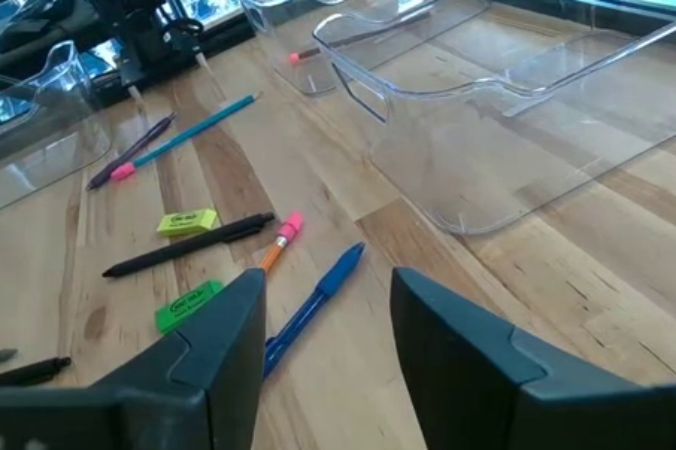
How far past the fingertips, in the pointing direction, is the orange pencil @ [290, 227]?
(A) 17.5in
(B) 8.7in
B

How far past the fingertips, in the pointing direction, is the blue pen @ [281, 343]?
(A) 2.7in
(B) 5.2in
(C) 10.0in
B

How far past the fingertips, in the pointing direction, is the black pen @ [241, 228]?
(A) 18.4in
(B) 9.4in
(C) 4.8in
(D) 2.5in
B

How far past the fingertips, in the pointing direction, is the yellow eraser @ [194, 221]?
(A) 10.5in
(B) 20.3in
A

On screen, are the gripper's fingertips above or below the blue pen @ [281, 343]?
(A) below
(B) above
B

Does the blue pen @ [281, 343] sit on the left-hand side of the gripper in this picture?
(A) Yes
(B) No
A

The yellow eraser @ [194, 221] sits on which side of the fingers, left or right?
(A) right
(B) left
B

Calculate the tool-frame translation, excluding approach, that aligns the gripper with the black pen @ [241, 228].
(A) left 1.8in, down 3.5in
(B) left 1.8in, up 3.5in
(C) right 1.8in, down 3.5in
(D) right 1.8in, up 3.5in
A

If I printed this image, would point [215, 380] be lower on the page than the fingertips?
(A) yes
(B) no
A

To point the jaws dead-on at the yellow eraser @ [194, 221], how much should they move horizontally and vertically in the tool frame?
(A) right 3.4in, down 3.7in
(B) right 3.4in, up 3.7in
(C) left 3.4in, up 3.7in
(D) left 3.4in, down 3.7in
D

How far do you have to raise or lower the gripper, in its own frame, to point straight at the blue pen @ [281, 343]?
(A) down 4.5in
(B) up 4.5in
A

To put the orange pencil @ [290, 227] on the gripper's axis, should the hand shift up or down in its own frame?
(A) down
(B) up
A

